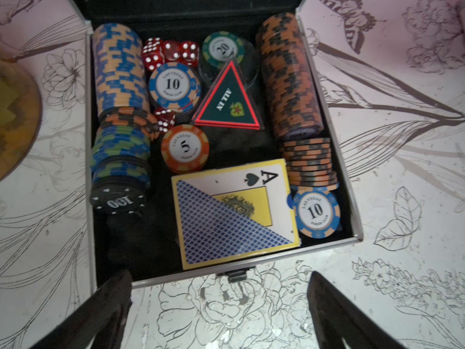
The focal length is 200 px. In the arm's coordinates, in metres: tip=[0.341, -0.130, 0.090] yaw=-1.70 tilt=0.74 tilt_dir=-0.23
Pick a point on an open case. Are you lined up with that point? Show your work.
Open case: at (312, 249)
Spot straight below the gripper: (214, 263)
Gap right in the image ≈ 0.075 m
Gap up in the image ≈ 0.009 m
Image right, in the arm's axes = (cos(yaw), sin(yaw)) = (cos(-1.70), sin(-1.70)) = (-0.129, -0.992)
Image up, in the arm's axes = (-sin(yaw), cos(yaw)) = (0.992, -0.129)
Move = gap right × image right + gap up × image up = 0.075 × (-0.129, -0.992) + 0.009 × (0.992, -0.129) = (-0.001, -0.076) m
Goal = tip + move = (0.341, -0.130) + (-0.001, -0.076) = (0.340, -0.206) m
Distance to move = √((-0.001)² + (-0.076)²) = 0.076 m
Lined up (within 0.02 m)? 0.076 ≥ 0.02, so no
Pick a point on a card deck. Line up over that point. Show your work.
Card deck: at (234, 217)
Spot straight below the gripper: (214, 263)
Gap right in the image ≈ 0.015 m
Gap up in the image ≈ 0.031 m
Image right, in the arm's axes = (cos(yaw), sin(yaw)) = (cos(-1.70), sin(-1.70)) = (-0.129, -0.992)
Image up, in the arm's axes = (-sin(yaw), cos(yaw)) = (0.992, -0.129)
Move = gap right × image right + gap up × image up = 0.015 × (-0.129, -0.992) + 0.031 × (0.992, -0.129) = (0.029, -0.019) m
Goal = tip + move = (0.341, -0.130) + (0.029, -0.019) = (0.370, -0.149) m
Distance to move = √(0.029² + (-0.019)²) = 0.035 m
Lined up before moving (within 0.02 m)? 0.035 ≥ 0.02, so no
